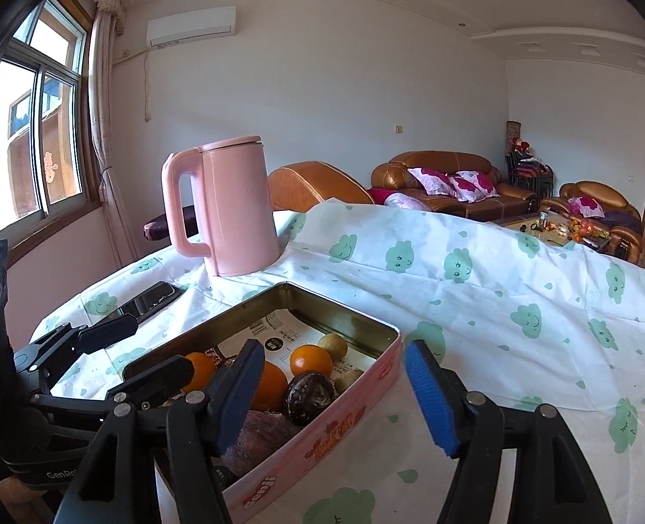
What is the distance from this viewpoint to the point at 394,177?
8.044 feet

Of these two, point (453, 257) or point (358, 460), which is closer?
point (358, 460)

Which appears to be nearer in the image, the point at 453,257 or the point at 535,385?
the point at 535,385

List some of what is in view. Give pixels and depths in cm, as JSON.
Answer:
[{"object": "table", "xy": [483, 288], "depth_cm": 31.6}]

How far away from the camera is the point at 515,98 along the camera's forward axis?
116.99 inches

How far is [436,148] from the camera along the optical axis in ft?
9.525

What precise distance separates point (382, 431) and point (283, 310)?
0.177 m

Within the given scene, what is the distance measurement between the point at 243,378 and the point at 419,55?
3637mm

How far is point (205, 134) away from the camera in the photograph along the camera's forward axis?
1.968 metres

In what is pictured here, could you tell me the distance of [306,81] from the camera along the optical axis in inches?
83.43

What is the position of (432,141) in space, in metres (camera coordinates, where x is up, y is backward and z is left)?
(1.498, -2.857, -1.338)

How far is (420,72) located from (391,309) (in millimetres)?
3389

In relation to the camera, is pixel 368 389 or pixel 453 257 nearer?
pixel 368 389

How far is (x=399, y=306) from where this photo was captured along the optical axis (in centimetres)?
29.2

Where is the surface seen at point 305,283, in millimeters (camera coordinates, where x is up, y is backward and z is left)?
(-28, -351, 22)

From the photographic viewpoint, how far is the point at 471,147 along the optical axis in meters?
3.102

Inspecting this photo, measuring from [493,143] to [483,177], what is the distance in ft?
4.403

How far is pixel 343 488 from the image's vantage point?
0.408ft
